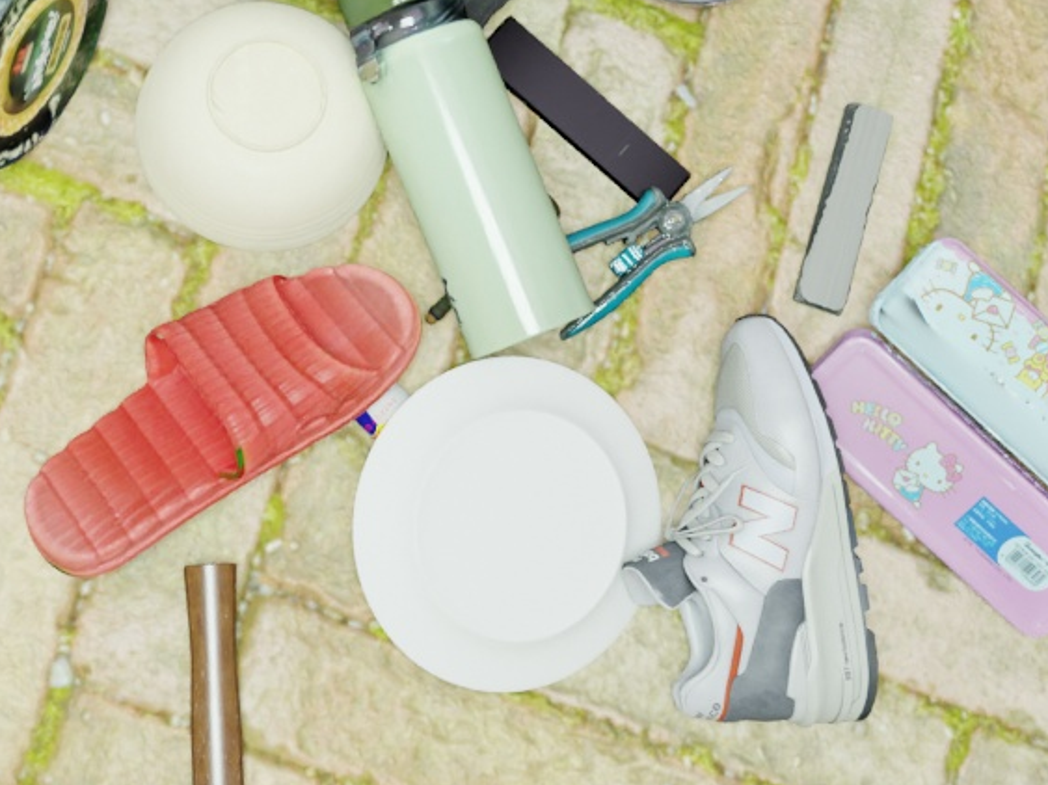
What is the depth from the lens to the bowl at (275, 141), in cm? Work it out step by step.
Edges: (135, 141), (383, 143)
Physical size parallel to the image plane: about 14.3 cm
Size in pixels = sqrt((383 - 135)^2 + (143 - 141)^2) = 248 px
Focal length: about 1710 px
Depth = focal length * physical size / size in pixels = 1710 * 14.3 / 248 = 98.6 cm
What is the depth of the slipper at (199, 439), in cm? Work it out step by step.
Edges: (26, 527), (405, 289)
Physical size parallel to the image plane: about 24.6 cm
Size in pixels = sqrt((405 - 26)^2 + (527 - 289)^2) = 448 px
Depth = focal length * physical size / size in pixels = 1710 * 24.6 / 448 = 93.9 cm
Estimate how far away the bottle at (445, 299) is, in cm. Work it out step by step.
Edges: (426, 322), (559, 202)
Physical size parallel to the image plane: about 10.6 cm
Size in pixels = sqrt((559 - 426)^2 + (322 - 202)^2) = 179 px
Depth = focal length * physical size / size in pixels = 1710 * 10.6 / 179 = 101.3 cm
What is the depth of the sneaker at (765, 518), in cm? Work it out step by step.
Edges: (741, 317), (822, 724)
Physical size parallel to the image plane: about 23.6 cm
Size in pixels = sqrt((822 - 741)^2 + (724 - 317)^2) = 415 px
Depth = focal length * physical size / size in pixels = 1710 * 23.6 / 415 = 97.2 cm
